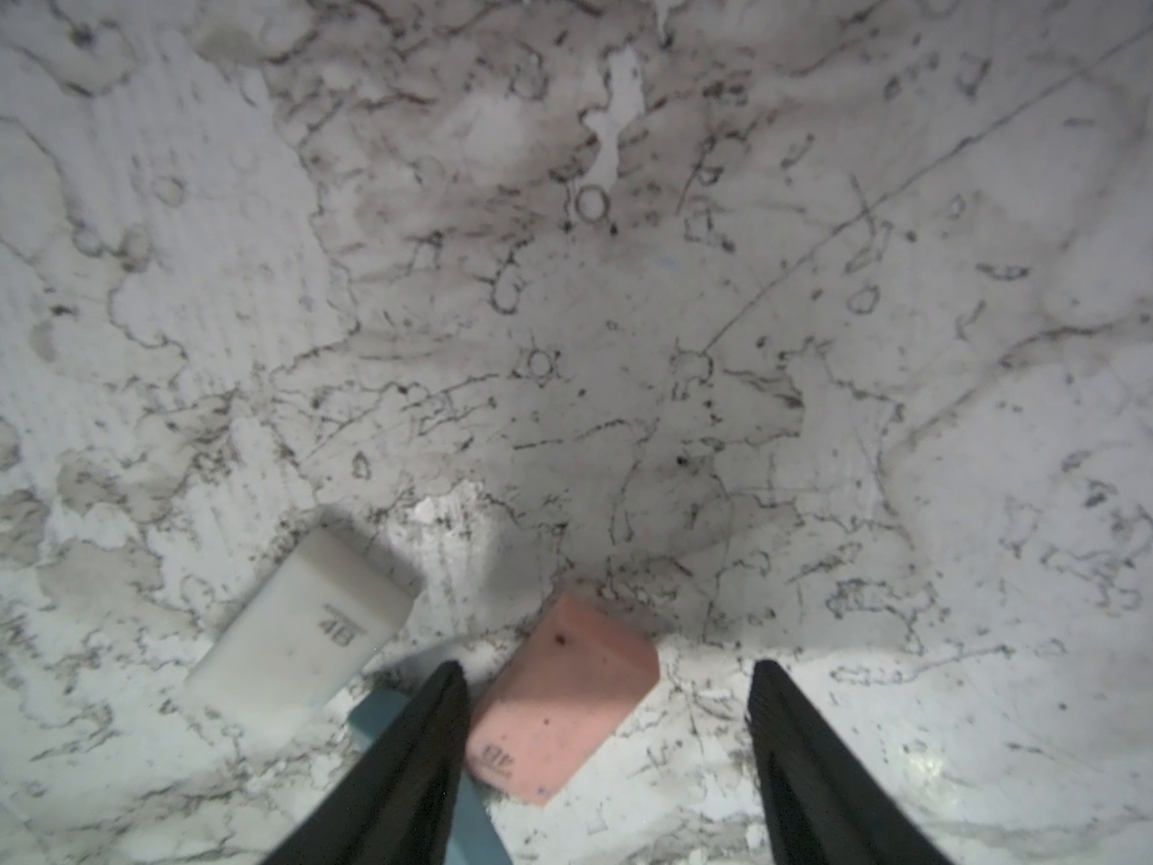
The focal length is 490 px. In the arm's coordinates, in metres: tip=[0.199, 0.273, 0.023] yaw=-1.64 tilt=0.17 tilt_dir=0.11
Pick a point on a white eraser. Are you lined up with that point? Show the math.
White eraser: at (306, 622)
Spot straight below the gripper: (617, 673)
Error right in the image ≈ -0.061 m
Error up in the image ≈ 0.012 m
Image right, in the arm's axes = (cos(yaw), sin(yaw)) = (cos(-1.64), sin(-1.64)) = (-0.069, -0.998)
Image up, in the arm's axes = (-sin(yaw), cos(yaw)) = (0.998, -0.069)
Move = error right * image right + error up * image up = -0.061 * (-0.069, -0.998) + 0.012 * (0.998, -0.069) = (0.016, 0.060) m
Target = tip + move = (0.199, 0.273) + (0.016, 0.060) = (0.215, 0.333) m
Length of the move = sqrt(0.016^2 + 0.060^2) = 0.062 m
Lined up (within 0.02 m)? 0.062 >= 0.02, so no
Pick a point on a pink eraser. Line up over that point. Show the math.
Pink eraser: at (568, 703)
Spot straight below the gripper: (617, 673)
Error right in the image ≈ -0.009 m
Error up in the image ≈ -0.008 m
Image right, in the arm's axes = (cos(yaw), sin(yaw)) = (cos(-1.64), sin(-1.64)) = (-0.069, -0.998)
Image up, in the arm's axes = (-sin(yaw), cos(yaw)) = (0.998, -0.069)
Move = error right * image right + error up * image up = -0.009 * (-0.069, -0.998) + (-0.008) * (0.998, -0.069) = (-0.007, 0.010) m
Target = tip + move = (0.199, 0.273) + (-0.007, 0.010) = (0.192, 0.283) m
Length of the move = sqrt((-0.007)^2 + 0.010^2) = 0.012 m
Lined up already (within 0.02 m)? 0.012 < 0.02, so yes
